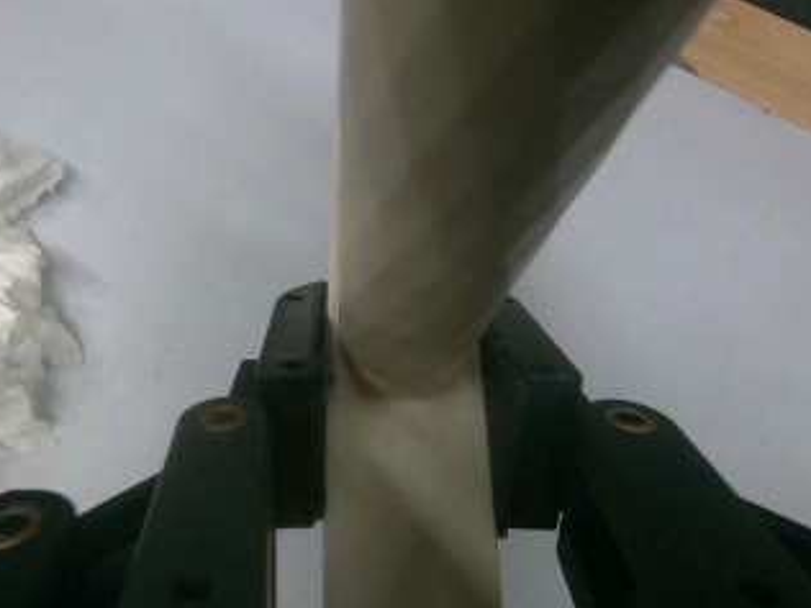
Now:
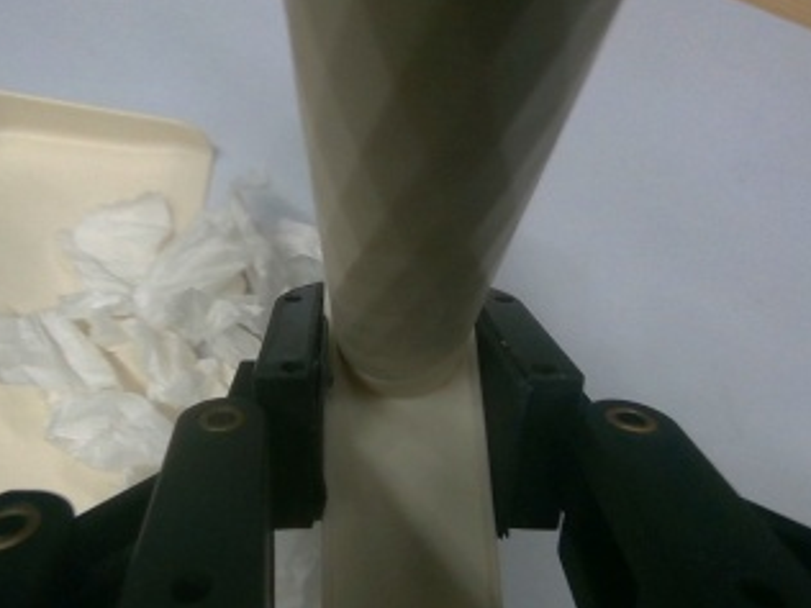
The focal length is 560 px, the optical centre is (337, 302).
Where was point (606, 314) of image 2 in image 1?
[244, 229]
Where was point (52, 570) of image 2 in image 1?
on the gripper
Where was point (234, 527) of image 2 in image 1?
on the gripper
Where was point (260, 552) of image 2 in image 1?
on the gripper
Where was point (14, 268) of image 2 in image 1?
out of view
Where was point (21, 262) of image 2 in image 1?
out of view
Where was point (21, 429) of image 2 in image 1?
out of view
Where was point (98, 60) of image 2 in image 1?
out of view
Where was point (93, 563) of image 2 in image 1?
on the gripper
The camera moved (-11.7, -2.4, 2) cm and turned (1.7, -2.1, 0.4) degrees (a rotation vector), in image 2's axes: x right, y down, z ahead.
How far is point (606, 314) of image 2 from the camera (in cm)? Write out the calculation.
In image 1: (244, 229)
Lens distortion: small
With the camera's turn undone = (244, 229) rotated by (-1.7, 2.1, -0.4) degrees = (265, 247)
Shift in x = 265 - 606 = -341 px
Pixels from centre = 265 - 337 = -72 px
Depth = (focal length * move right - pixels from centre * move ahead) / shift = (560 * (-11.7) - (-72) * 2) / (-341) = (-6552 - (-144)) / (-341) = -6408 / (-341) = 18.8 cm
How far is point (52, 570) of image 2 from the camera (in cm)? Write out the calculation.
In image 1: it moves with the camera, so can't triangulate
Depth ~ 5.4 cm
